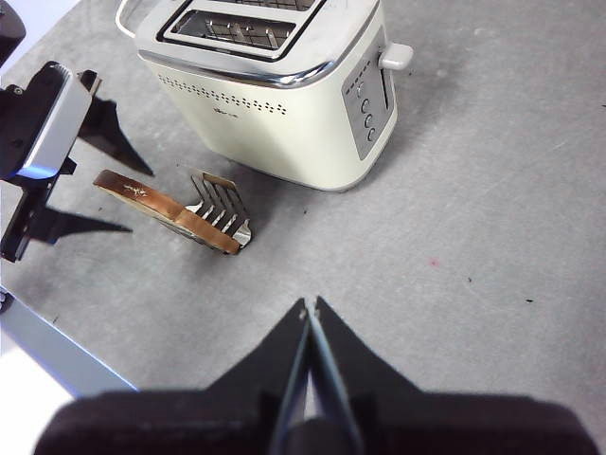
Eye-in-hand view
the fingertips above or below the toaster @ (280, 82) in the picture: Below
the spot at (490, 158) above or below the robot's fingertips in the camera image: Above
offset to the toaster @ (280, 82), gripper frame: Left: 2.5 cm, up: 5.4 cm, forward: 27.0 cm
